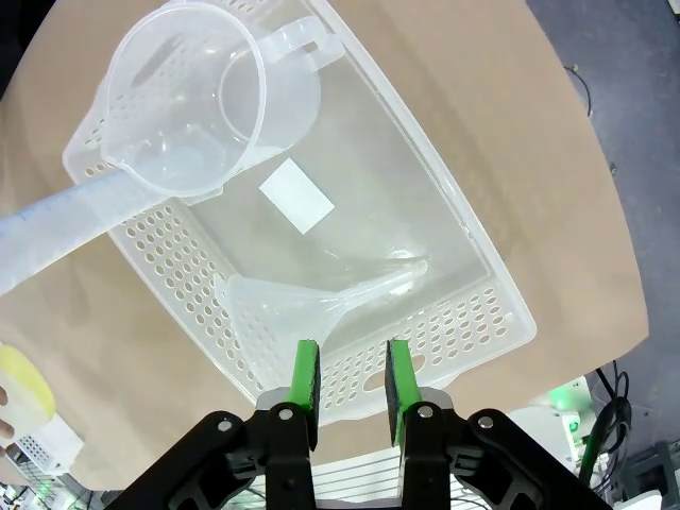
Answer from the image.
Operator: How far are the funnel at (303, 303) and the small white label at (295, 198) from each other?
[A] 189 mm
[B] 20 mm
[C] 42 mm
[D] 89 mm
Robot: D
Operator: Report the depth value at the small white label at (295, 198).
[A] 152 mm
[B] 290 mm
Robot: B
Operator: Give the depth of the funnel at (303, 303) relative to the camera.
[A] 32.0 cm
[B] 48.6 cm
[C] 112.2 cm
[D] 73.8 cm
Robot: A
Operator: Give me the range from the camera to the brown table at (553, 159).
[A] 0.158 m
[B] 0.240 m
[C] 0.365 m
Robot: B
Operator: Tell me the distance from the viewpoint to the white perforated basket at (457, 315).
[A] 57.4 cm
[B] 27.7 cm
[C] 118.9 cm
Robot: B
